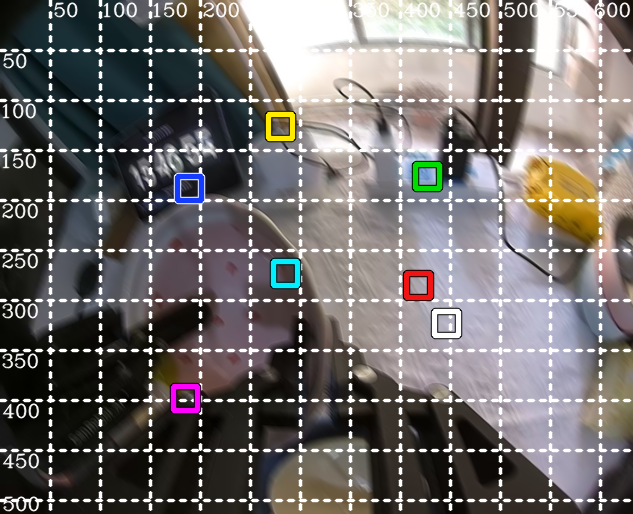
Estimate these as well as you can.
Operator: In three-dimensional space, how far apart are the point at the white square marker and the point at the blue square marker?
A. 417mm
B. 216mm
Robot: A. 417mm
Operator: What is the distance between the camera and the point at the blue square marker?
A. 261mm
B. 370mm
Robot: B. 370mm
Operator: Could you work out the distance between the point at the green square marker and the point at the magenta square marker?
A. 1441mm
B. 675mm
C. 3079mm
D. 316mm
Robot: D. 316mm
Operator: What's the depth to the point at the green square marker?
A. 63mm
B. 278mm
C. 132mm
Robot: B. 278mm
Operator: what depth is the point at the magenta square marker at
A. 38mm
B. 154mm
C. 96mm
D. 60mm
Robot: D. 60mm
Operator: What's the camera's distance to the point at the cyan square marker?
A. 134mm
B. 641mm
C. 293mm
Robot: A. 134mm
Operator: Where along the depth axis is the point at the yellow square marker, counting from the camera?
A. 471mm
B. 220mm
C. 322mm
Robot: C. 322mm
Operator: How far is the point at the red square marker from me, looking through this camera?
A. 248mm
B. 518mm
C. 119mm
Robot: A. 248mm
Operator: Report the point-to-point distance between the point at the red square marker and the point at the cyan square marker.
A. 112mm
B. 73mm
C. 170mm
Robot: C. 170mm
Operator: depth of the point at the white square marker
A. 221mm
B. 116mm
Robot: A. 221mm
